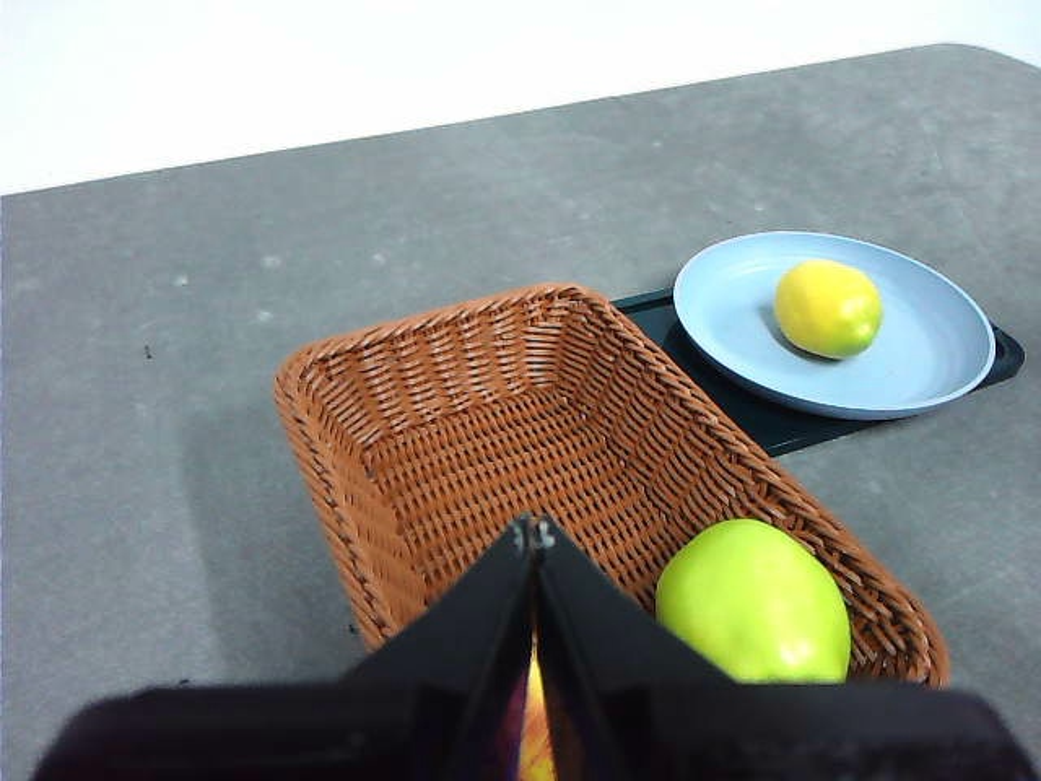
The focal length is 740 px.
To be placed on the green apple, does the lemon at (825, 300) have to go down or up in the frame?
down
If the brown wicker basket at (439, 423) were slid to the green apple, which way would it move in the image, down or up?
down
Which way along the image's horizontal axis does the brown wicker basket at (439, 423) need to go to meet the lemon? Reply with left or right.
right
